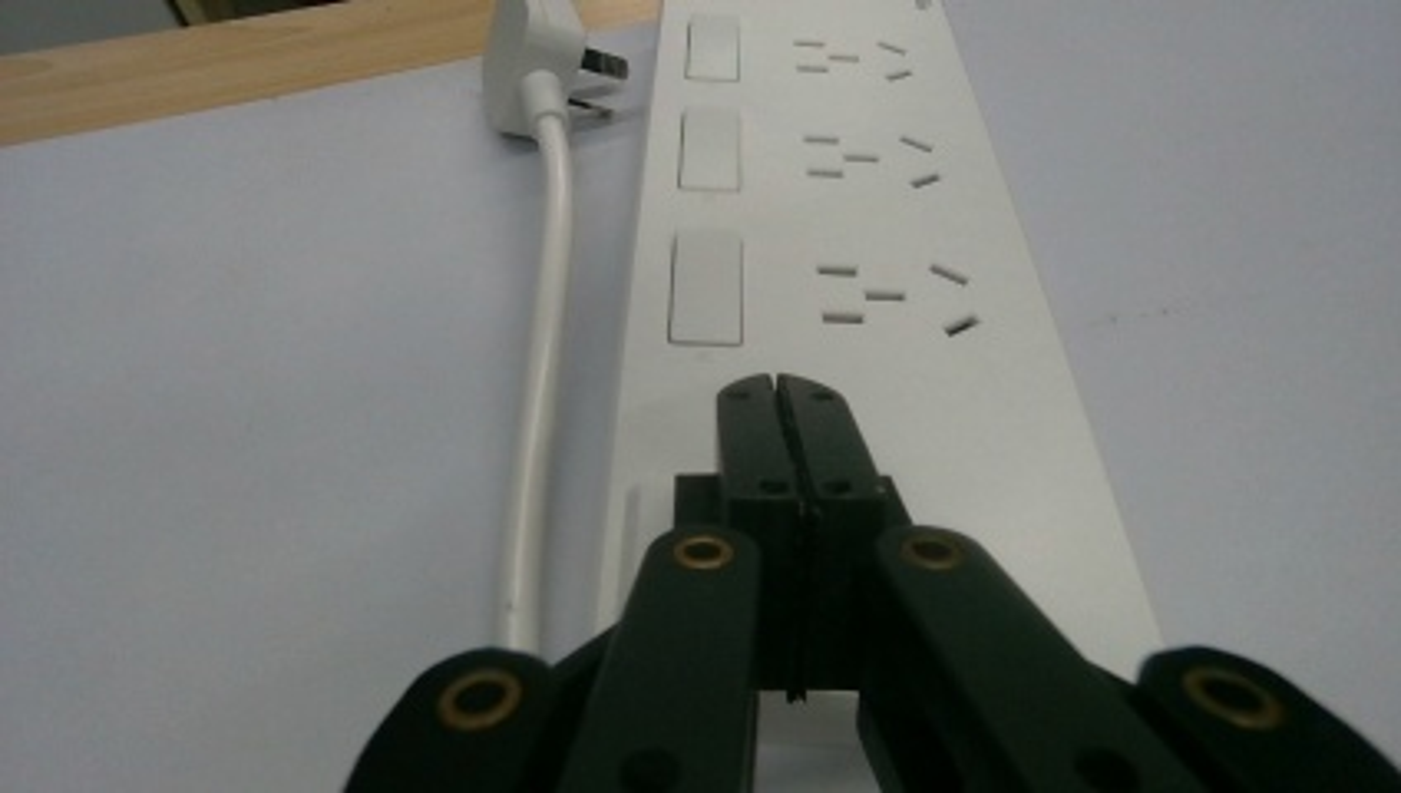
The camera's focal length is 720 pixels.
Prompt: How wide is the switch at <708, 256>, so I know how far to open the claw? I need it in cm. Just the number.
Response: 1.4

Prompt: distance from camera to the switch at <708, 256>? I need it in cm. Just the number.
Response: 14.8

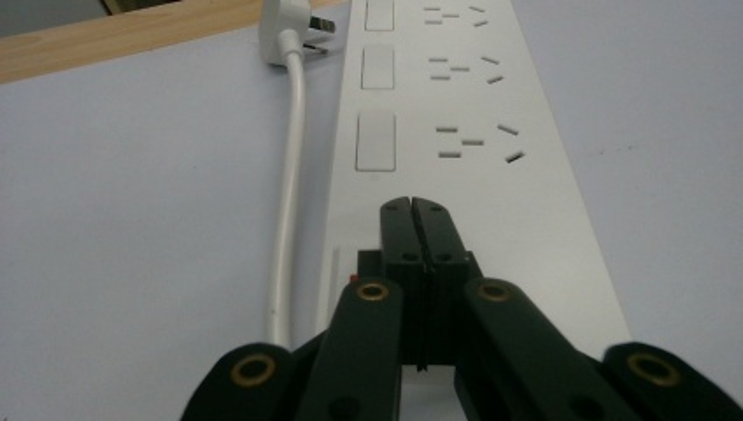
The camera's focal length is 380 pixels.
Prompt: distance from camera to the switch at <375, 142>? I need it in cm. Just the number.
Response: 14.0

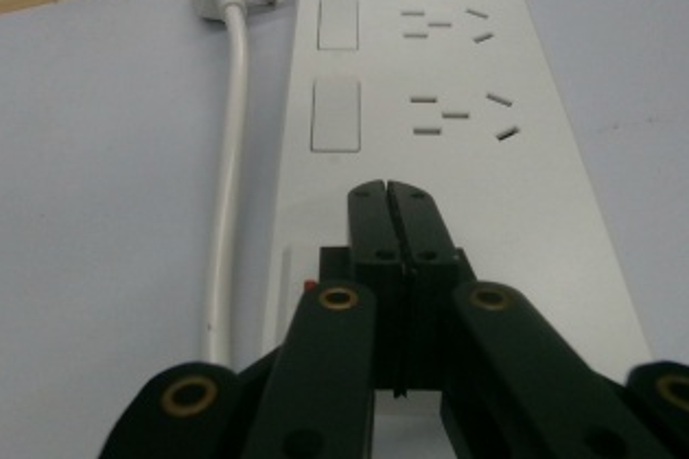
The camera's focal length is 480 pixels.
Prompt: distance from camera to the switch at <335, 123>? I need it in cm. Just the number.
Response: 14.0

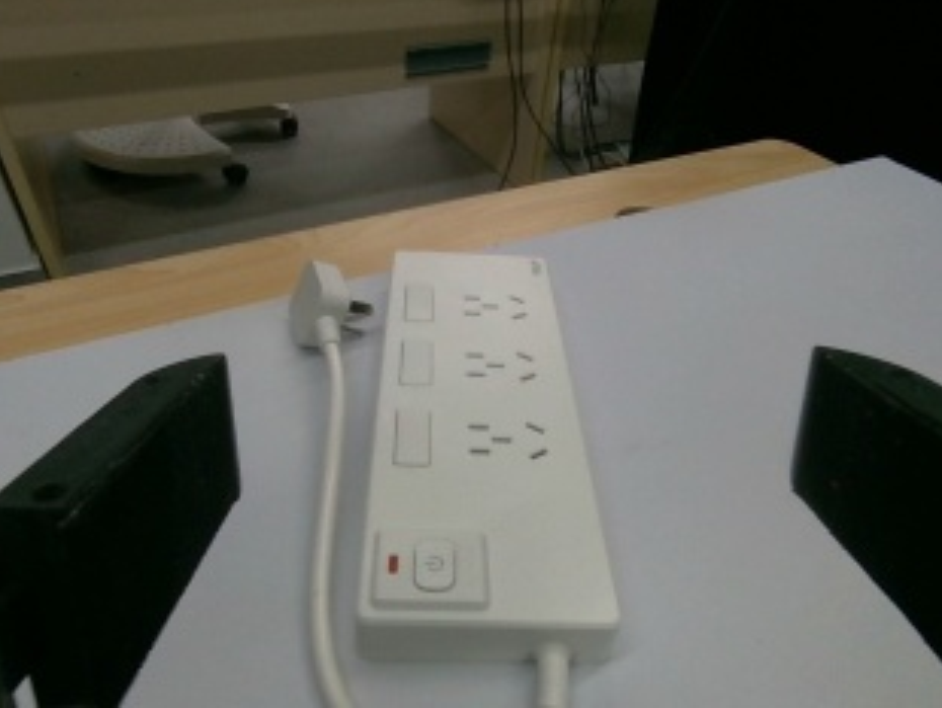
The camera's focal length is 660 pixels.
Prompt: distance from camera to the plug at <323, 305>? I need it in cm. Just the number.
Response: 31.9

